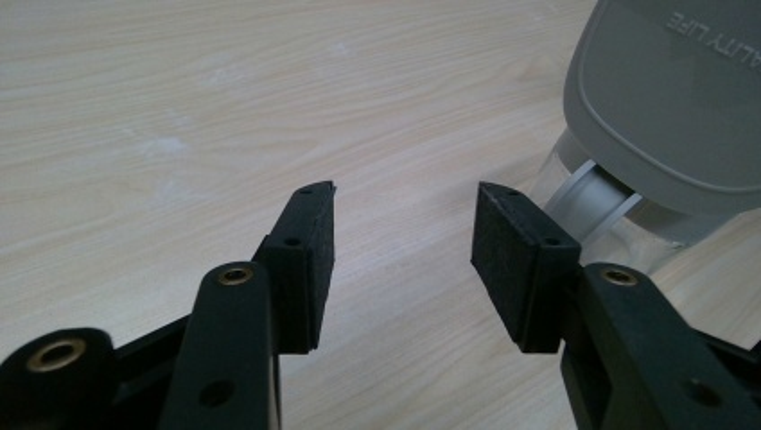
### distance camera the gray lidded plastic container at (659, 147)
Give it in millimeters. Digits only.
128

